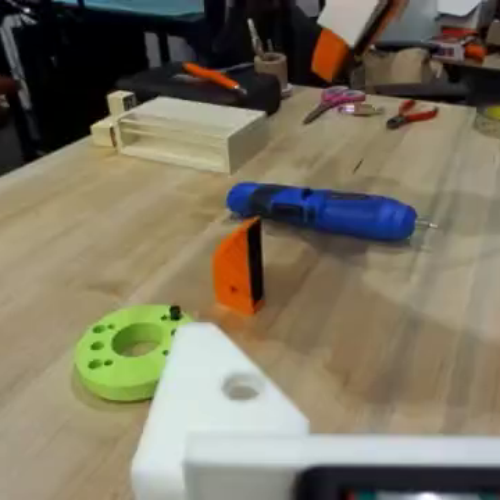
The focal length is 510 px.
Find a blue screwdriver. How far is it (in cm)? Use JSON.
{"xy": [363, 215], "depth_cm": 51.0}
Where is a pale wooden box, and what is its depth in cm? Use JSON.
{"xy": [203, 136], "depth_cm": 67.0}
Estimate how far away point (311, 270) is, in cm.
49.0
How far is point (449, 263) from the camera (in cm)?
50.3
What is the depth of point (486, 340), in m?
0.410
